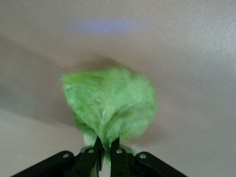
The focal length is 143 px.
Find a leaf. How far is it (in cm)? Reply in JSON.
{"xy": [111, 105], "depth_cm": 13.3}
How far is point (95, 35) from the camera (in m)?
0.119
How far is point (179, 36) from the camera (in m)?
0.115
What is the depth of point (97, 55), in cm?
12.7
